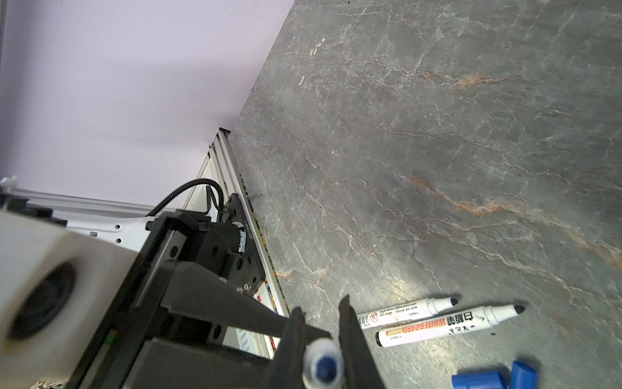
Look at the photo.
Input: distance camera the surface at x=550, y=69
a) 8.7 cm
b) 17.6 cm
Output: b)
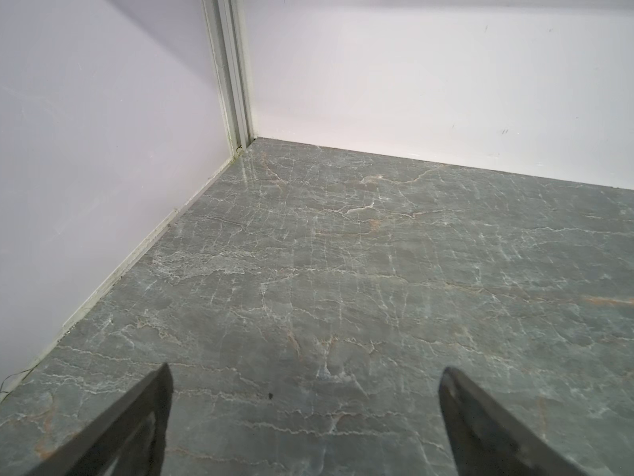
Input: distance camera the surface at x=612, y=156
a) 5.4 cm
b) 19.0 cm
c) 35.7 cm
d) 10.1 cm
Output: c)
